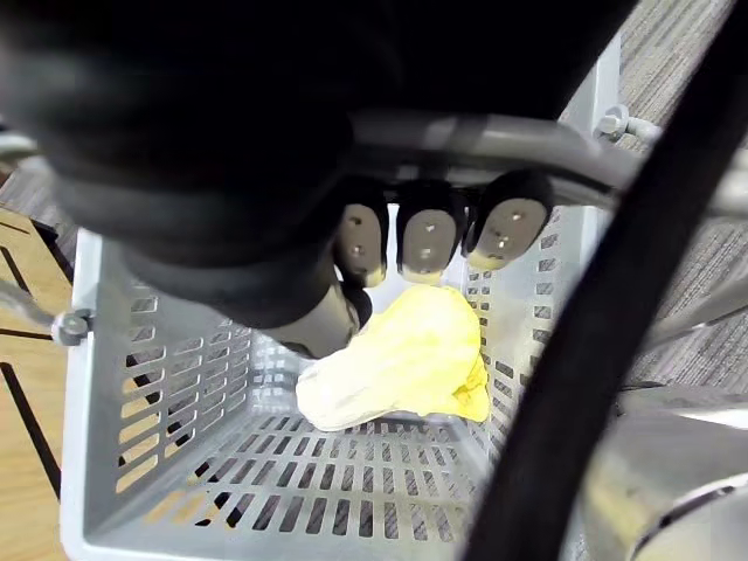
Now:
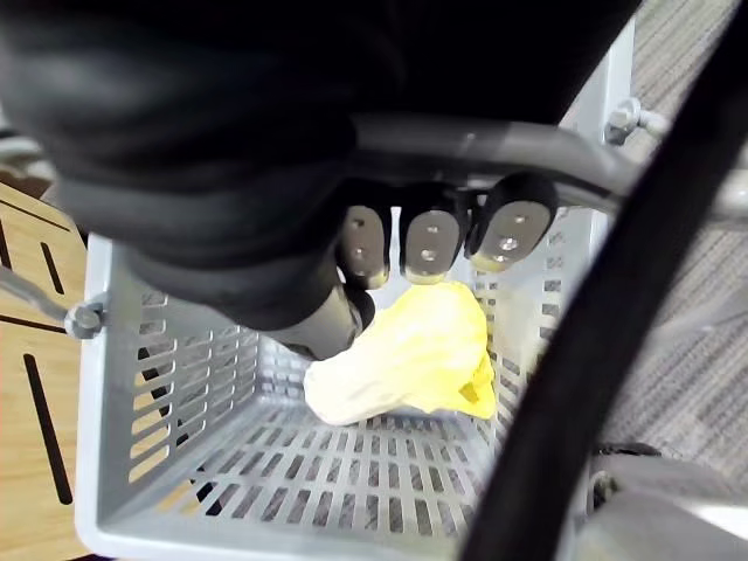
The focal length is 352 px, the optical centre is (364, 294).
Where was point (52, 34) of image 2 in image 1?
on the gripper
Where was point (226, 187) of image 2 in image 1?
on the gripper
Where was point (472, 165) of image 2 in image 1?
on the gripper
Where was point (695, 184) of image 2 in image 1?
on the gripper
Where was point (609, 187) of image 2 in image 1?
on the gripper
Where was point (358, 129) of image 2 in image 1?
on the gripper
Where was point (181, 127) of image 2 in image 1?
on the gripper
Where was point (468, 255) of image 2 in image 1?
on the gripper
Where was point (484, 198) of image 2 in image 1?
on the gripper
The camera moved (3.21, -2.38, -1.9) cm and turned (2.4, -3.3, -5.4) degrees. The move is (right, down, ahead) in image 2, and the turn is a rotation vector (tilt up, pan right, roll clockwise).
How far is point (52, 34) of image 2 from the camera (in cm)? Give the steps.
Match in image 1: it moves with the camera, so can't triangulate
Depth ≈ 3.7 cm
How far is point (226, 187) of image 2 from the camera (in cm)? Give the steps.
Match in image 1: it moves with the camera, so can't triangulate
Depth ≈ 5.1 cm
